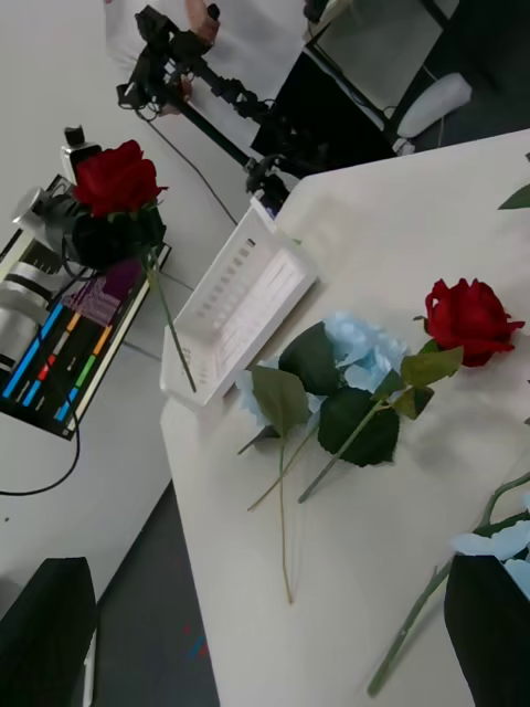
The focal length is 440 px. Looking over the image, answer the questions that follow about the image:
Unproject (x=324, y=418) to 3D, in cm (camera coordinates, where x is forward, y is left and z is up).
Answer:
(48.4, -7.2, -7.0)

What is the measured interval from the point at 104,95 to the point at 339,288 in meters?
1.915

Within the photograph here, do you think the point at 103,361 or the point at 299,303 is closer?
the point at 299,303

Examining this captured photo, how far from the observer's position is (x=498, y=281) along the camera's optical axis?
423mm

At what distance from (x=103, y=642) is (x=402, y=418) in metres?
2.958

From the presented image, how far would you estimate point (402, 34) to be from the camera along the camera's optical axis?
230.8cm

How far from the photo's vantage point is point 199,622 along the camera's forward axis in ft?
6.146

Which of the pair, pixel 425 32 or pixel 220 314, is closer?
pixel 220 314

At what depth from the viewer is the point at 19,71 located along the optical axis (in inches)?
73.62

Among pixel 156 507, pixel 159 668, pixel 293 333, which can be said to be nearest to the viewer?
pixel 293 333

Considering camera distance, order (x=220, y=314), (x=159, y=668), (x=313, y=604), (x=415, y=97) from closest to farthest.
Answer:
(x=313, y=604)
(x=220, y=314)
(x=159, y=668)
(x=415, y=97)

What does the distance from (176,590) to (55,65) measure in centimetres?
252.5

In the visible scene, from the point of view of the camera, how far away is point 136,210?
1.535 feet

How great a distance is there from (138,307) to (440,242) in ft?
5.978

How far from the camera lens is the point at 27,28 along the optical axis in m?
1.828

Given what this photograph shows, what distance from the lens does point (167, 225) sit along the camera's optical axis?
227.9 cm

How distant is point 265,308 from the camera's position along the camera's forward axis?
2.839ft

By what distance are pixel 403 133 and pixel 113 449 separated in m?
2.324

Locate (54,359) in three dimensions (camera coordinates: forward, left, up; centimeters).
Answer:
(190.0, 89.9, -2.0)

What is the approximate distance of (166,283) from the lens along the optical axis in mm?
2364

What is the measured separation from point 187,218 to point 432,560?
219.8cm

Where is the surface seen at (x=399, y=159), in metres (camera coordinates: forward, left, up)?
(0.704, -0.228, 0.319)
